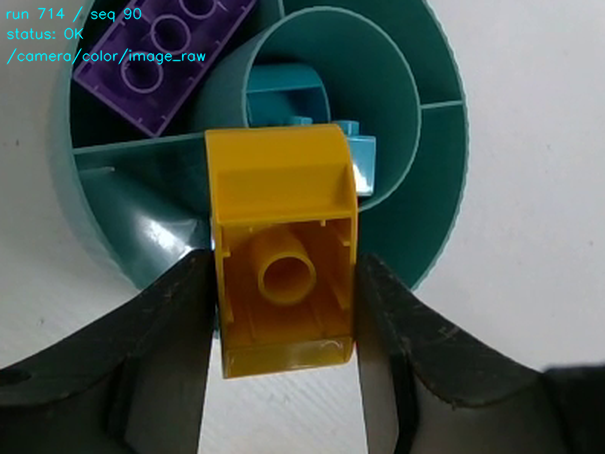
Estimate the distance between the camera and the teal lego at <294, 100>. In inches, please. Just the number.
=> 8.1
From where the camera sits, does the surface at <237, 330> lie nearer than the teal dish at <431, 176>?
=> yes
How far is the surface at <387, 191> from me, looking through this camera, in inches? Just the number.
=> 7.3
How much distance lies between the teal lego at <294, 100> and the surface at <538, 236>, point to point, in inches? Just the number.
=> 9.7
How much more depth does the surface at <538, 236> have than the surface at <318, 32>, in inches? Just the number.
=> 7.9
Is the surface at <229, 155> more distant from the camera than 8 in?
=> no
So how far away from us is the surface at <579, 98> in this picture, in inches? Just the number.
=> 16.1
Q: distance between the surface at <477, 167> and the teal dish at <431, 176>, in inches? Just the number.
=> 5.3
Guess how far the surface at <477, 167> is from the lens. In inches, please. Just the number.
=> 14.3
